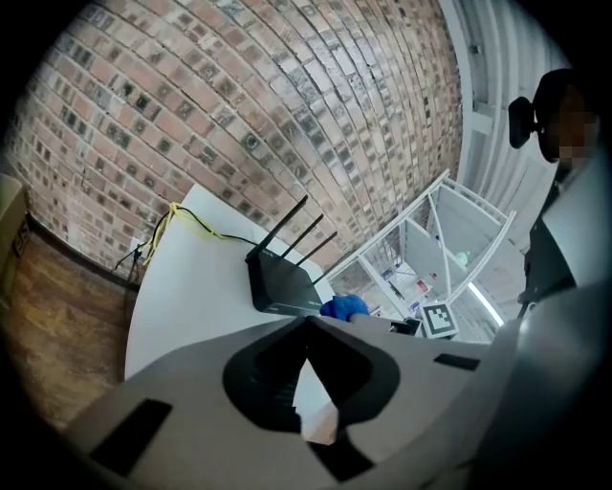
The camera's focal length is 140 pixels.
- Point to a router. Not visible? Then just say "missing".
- x=280, y=284
